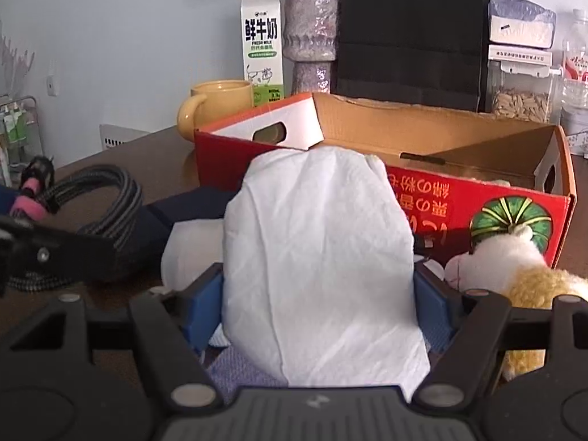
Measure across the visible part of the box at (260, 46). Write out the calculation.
True span ≈ 6.9 cm
Opposite edges: (242, 47), (280, 45)
Apparent span = √((280 − 242)² + (47 − 45)²) = 38 px
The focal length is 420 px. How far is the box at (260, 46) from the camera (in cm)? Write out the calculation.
Distance = focal length × true span / apparent span = 420 × 6.9 / 38 = 76.3 cm
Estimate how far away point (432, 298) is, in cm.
11.3
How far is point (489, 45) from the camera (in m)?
0.560
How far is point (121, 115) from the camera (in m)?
1.269
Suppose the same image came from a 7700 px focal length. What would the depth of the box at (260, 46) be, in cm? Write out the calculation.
Distance = focal length × true span / apparent span = 7700 × 6.9 / 38 = 1398.2 cm
